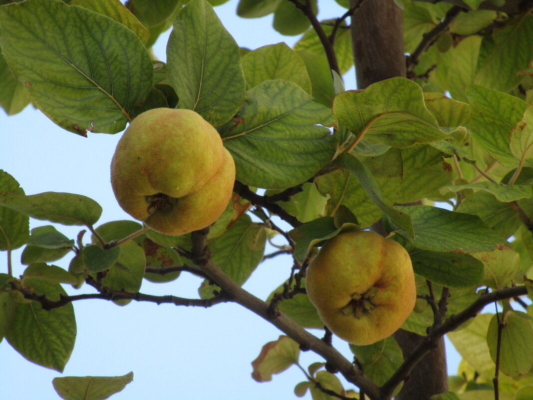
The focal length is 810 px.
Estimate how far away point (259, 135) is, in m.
0.519
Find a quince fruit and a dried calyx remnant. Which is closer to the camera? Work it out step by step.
Quince fruit: at (172, 171), depth ≈ 44.6 cm
Dried calyx remnant: at (360, 303), depth ≈ 52.6 cm
Depths: 44.6 < 52.6
Closer: quince fruit
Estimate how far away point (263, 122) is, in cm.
52.2
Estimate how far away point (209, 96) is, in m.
0.508
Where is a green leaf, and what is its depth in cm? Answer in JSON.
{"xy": [279, 136], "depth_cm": 52.0}
